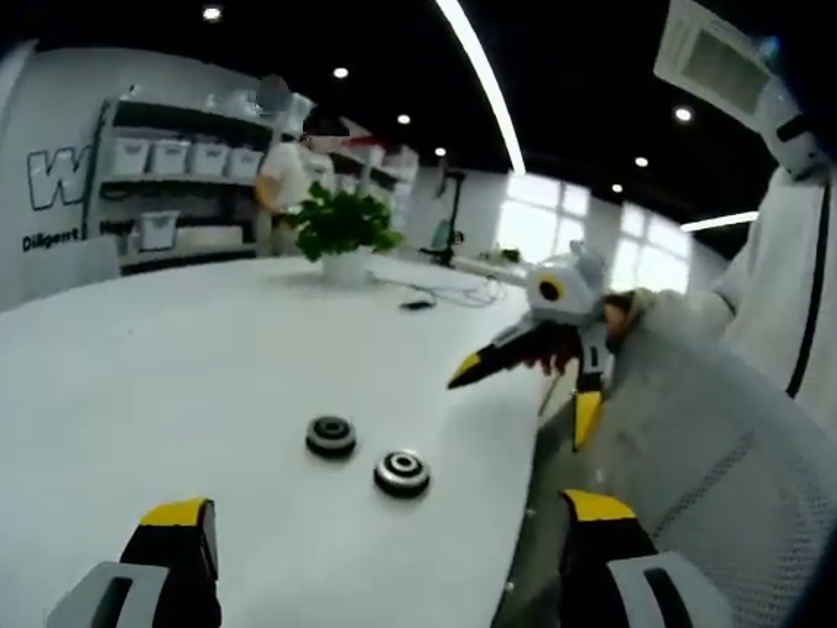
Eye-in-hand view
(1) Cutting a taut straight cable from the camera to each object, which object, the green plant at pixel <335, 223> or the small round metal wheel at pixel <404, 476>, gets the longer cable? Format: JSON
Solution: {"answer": "the green plant"}
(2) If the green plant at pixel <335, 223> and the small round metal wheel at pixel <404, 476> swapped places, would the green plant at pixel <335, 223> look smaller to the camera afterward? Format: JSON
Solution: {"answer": "no"}
